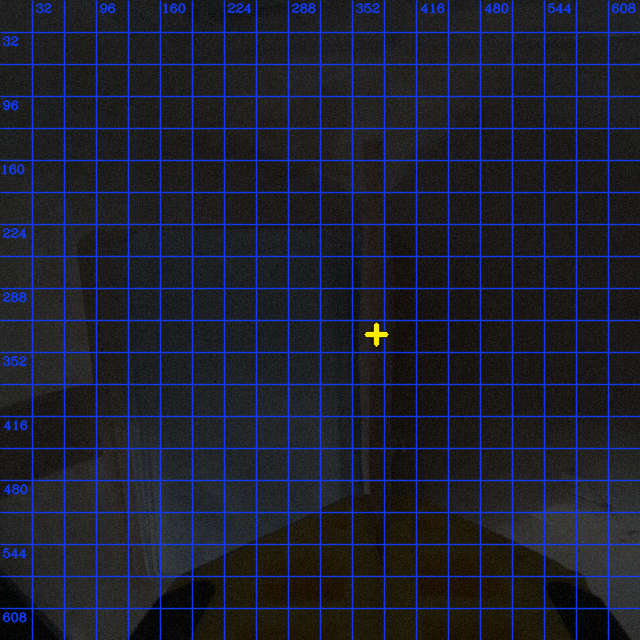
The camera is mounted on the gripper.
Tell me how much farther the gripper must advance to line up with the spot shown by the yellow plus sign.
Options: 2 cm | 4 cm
2 cm
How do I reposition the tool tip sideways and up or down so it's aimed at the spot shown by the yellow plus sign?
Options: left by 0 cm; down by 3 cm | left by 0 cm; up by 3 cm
left by 0 cm; up by 3 cm
